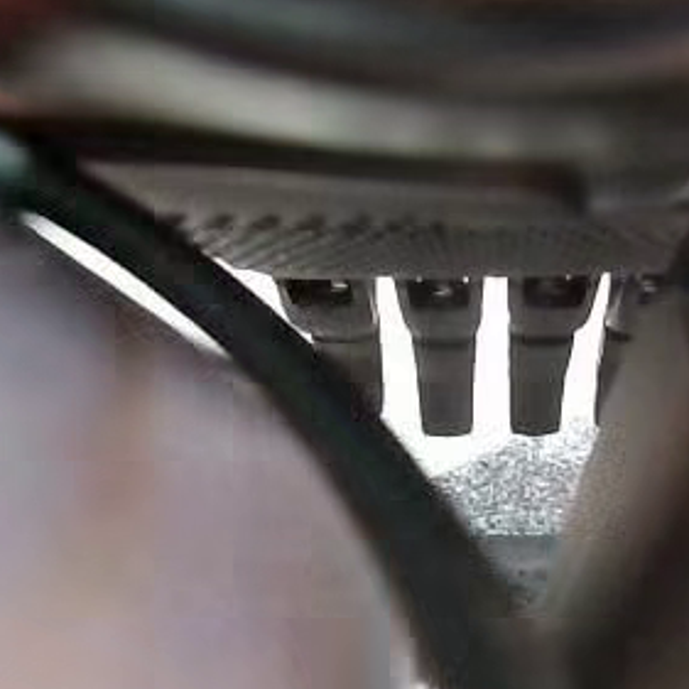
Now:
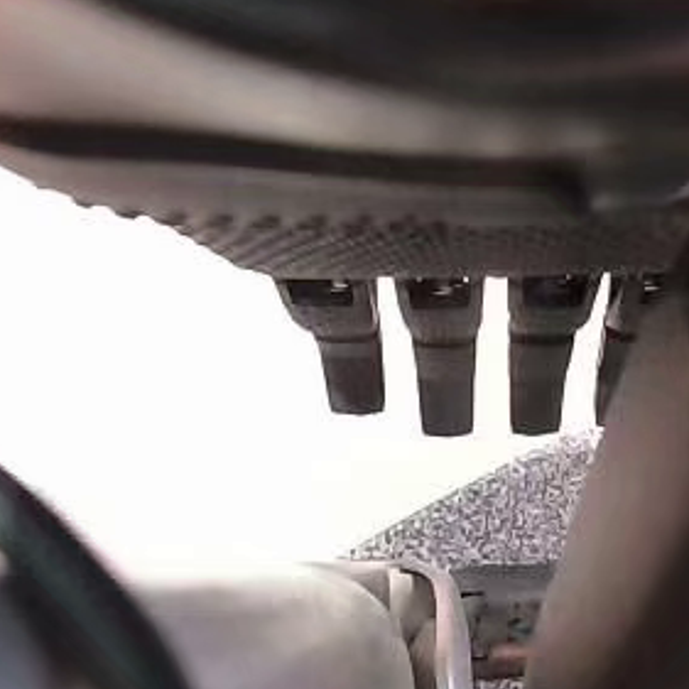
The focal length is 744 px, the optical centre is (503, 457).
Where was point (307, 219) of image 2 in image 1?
on the gripper
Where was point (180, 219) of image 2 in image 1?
on the gripper
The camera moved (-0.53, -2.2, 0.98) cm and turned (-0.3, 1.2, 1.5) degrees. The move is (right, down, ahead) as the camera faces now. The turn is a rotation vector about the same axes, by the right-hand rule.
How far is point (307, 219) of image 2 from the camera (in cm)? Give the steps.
Same point in image 1: it moves with the camera, so can't triangulate
Estimated depth ≈ 7.1 cm
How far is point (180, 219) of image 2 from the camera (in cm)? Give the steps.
Same point in image 1: it moves with the camera, so can't triangulate
Estimated depth ≈ 7.2 cm
